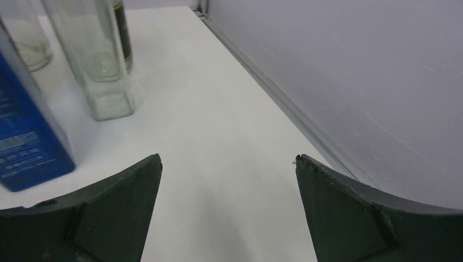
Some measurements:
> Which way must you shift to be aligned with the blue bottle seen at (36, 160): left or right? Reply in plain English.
With respect to the fingers, the blue bottle seen at (36, 160) is located on the left.
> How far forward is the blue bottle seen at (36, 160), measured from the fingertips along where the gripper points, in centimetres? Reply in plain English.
The axial distance from the jaws to the blue bottle seen at (36, 160) is 3.4 centimetres.
